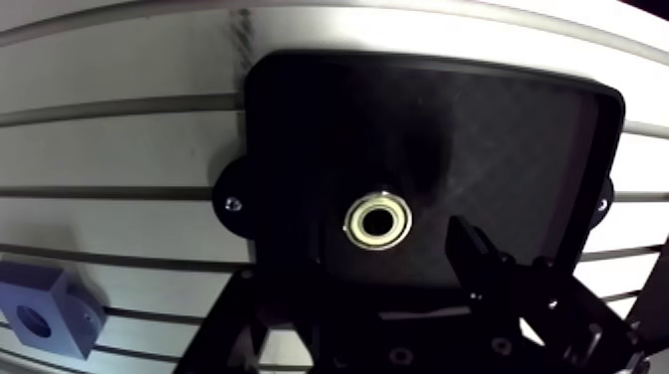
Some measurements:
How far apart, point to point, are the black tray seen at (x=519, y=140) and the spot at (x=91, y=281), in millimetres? ~288 millimetres
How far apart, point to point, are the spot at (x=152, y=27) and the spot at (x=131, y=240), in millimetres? ~127 millimetres
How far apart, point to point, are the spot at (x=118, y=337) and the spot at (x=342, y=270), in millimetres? ~192 millimetres
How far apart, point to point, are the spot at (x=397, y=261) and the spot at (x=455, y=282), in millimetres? ~45 millimetres
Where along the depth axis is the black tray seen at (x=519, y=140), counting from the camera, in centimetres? 18.2 centimetres from the camera.
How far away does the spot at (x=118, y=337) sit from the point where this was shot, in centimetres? Depth: 25.8 centimetres.
